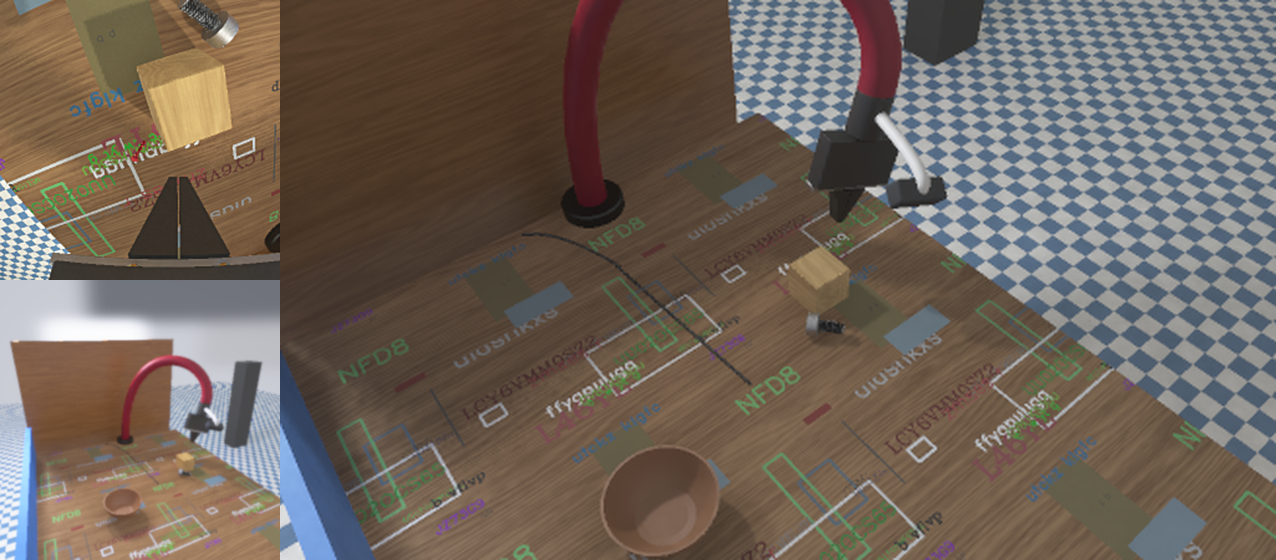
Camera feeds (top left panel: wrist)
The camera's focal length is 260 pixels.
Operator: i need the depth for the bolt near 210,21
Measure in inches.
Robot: About 7.1 inches
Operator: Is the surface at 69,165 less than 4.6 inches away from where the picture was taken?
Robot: No
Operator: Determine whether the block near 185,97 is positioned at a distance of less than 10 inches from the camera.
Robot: Yes
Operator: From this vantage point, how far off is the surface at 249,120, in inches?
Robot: About 10.3 inches
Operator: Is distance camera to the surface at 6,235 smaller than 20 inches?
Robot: No
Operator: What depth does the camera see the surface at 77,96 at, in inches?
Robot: About 8.6 inches
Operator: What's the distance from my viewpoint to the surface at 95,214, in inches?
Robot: About 11.6 inches
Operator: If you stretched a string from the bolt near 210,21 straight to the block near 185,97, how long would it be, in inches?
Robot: About 2.6 inches
